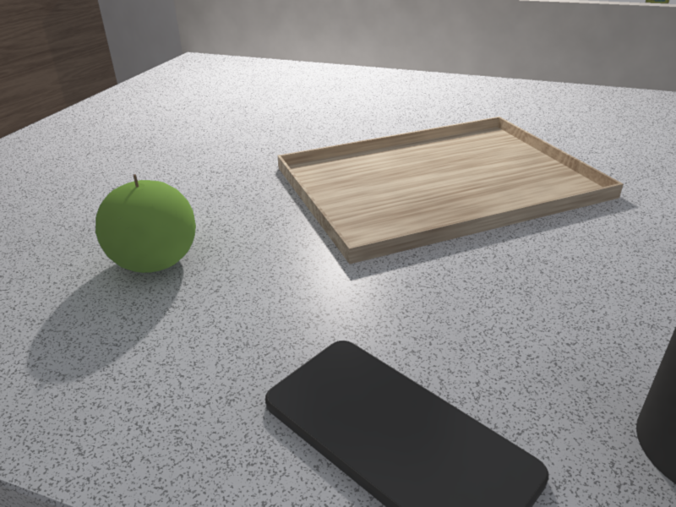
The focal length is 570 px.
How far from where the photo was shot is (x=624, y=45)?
82.1 cm

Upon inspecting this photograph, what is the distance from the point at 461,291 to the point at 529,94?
0.506m

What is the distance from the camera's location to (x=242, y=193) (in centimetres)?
58.6

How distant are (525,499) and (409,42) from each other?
78.9 cm

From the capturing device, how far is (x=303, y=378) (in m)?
0.358

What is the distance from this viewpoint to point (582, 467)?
310 mm

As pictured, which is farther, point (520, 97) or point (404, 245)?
point (520, 97)

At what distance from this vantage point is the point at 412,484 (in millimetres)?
294

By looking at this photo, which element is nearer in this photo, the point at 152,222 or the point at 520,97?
the point at 152,222

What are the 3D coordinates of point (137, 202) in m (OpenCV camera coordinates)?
(-0.153, -0.039, 0.431)

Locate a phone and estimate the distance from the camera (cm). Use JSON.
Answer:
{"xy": [401, 435], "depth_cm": 32.0}

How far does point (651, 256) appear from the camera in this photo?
1.569ft

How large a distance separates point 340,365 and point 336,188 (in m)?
0.259

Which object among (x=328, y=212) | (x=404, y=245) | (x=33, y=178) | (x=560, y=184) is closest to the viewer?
(x=404, y=245)

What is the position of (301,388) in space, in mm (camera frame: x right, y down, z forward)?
(-23, 84, 351)

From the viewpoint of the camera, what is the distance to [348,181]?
0.599 meters

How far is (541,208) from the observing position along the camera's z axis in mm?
529

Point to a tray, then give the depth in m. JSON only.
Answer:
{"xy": [438, 185], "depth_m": 0.587}

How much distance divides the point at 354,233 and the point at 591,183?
26.3 centimetres
